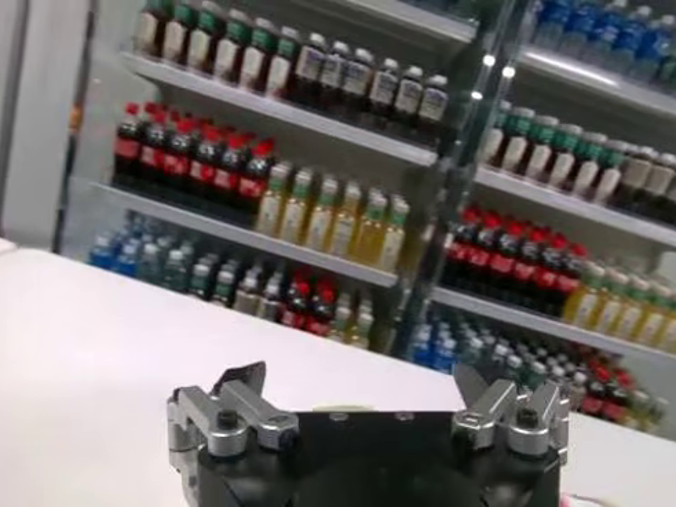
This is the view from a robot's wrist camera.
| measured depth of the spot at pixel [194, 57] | 49.0 inches |
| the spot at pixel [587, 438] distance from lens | 21.9 inches |
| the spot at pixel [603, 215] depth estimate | 51.6 inches |
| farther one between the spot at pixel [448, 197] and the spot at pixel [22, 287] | The spot at pixel [448, 197] |
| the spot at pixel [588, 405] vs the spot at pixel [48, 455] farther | The spot at pixel [588, 405] |
